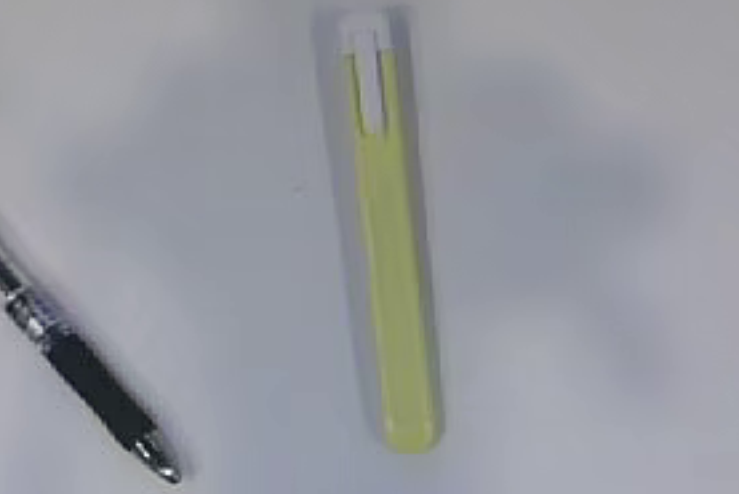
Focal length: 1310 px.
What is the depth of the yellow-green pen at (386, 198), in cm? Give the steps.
Actual size ≈ 12.7 cm
Edges: (366, 15), (414, 453)
Size in pixels = sqrt((414 - 366)^2 + (453 - 15)^2) = 441 px
Distance from the camera = focal length * actual size / size in pixels = 1310 * 12.7 / 441 = 37.7 cm
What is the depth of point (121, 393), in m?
0.38
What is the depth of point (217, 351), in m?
0.39
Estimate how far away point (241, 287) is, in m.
0.39
